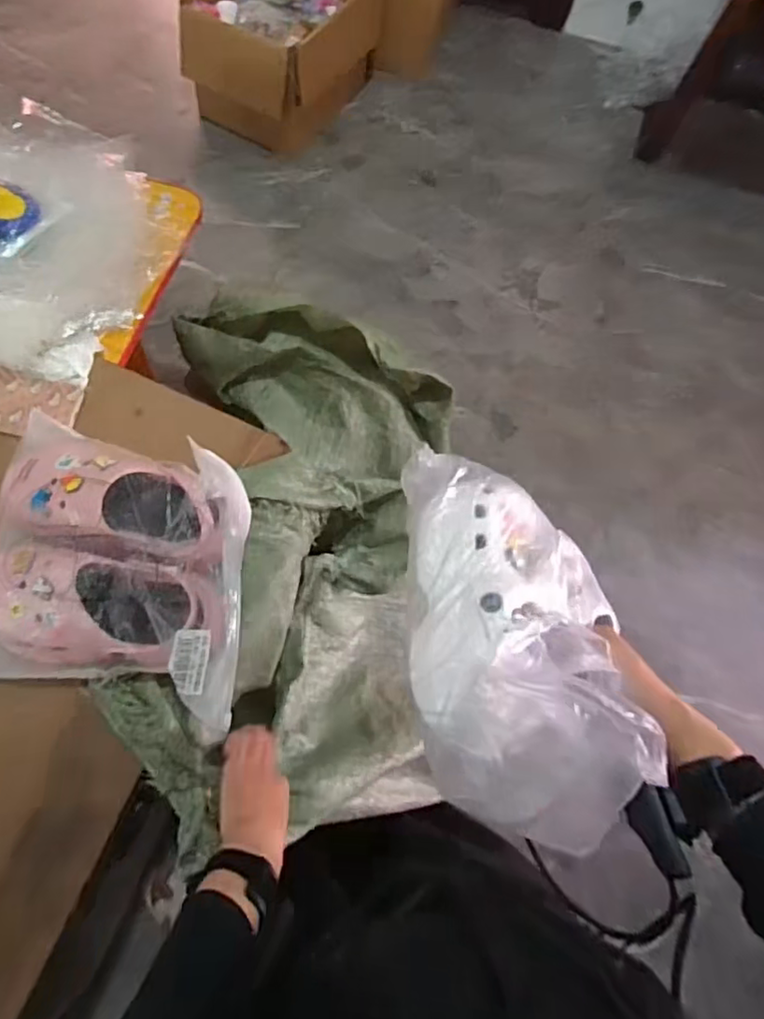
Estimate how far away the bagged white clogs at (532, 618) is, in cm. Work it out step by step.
Opposite edges: (424, 448), (584, 857)
Real size ≈ 35.1 cm
Size in the image = √((584 − 424)² + (857 − 448)²) = 439 px
Focal length ≈ 610 px
Distance from the camera = focal length × real size / size in the image = 610 × 35.1 / 439 = 48.8 cm
